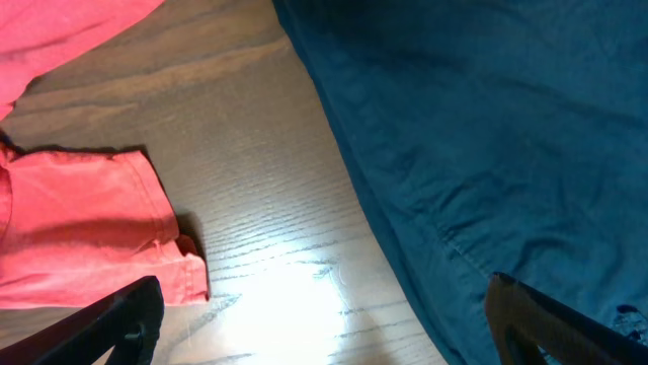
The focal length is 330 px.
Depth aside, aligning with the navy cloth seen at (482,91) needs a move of 12.2cm right and 3.0cm up.
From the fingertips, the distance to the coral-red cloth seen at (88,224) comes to 27.2cm.
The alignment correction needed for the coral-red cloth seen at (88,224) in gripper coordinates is 20.1cm left and 7.9cm down.
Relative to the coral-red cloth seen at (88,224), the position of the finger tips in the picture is lower.
